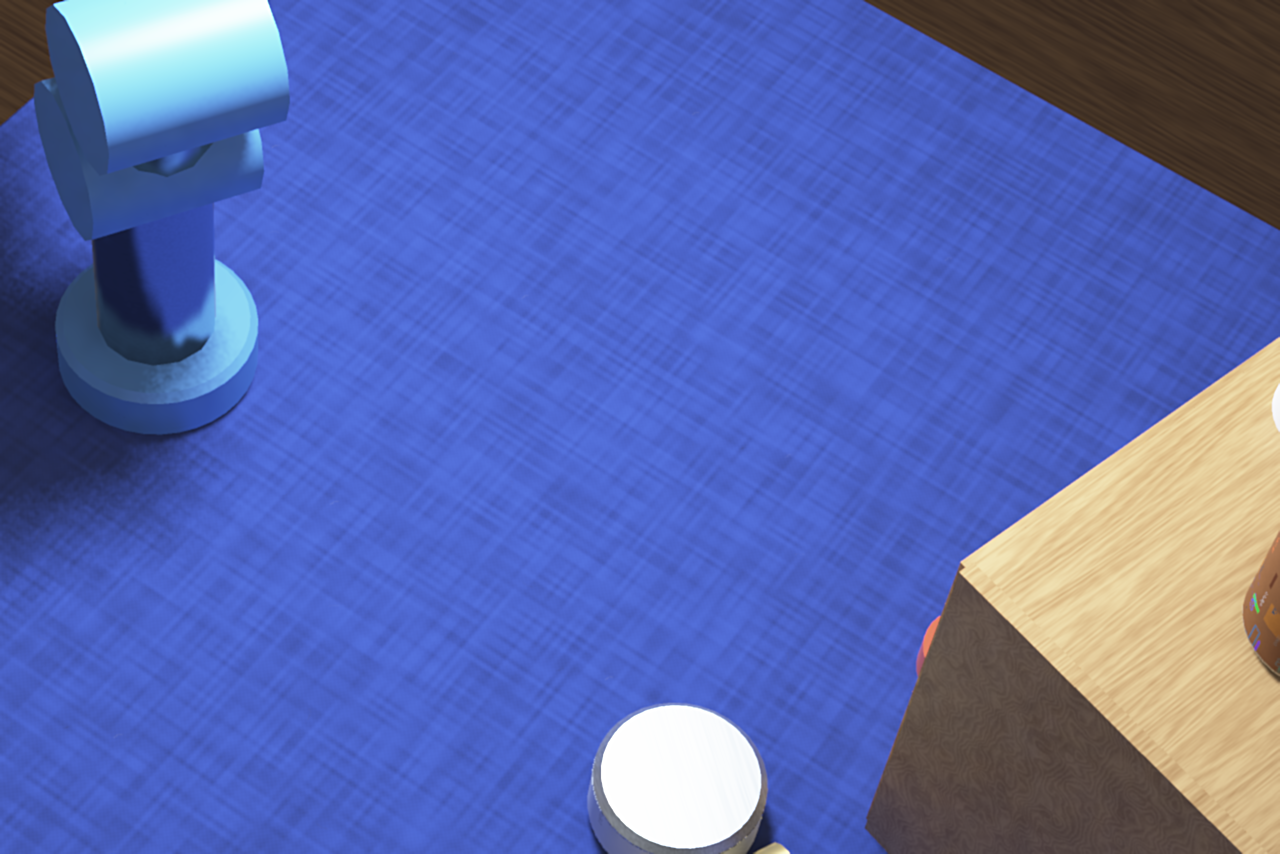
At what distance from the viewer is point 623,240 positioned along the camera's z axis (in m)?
1.611

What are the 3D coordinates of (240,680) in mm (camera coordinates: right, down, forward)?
(-198, 126, 1421)

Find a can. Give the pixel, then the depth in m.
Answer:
(677, 784), 1.374 m

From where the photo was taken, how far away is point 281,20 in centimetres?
167.9

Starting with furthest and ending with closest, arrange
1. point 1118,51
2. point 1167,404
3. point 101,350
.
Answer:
point 1118,51, point 1167,404, point 101,350

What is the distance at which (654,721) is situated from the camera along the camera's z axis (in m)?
1.393

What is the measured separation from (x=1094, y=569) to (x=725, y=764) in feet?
0.786

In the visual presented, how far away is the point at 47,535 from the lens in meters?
1.457

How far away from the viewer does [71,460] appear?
1.485m

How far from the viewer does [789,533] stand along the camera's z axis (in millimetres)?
1508

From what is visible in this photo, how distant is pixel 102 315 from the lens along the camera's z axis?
1473mm

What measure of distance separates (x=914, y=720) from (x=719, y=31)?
1.798 ft

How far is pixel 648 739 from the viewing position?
138.6 cm

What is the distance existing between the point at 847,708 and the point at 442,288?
0.331 metres

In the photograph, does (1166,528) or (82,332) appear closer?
(1166,528)

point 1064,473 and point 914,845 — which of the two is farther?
point 1064,473

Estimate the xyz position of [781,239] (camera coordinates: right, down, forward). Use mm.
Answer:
(80, -106, 1624)

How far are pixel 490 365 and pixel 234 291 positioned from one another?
0.470 ft
